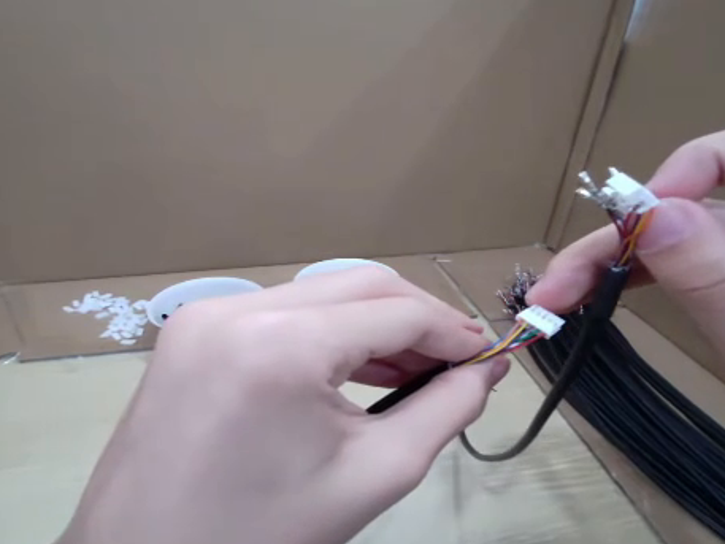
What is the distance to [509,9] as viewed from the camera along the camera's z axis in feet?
1.807

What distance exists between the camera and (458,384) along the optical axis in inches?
5.55

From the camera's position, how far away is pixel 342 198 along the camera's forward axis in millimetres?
638

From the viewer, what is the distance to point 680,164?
0.118 m

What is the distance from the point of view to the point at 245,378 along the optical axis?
9.7 cm

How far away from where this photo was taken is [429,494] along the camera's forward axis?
374 mm
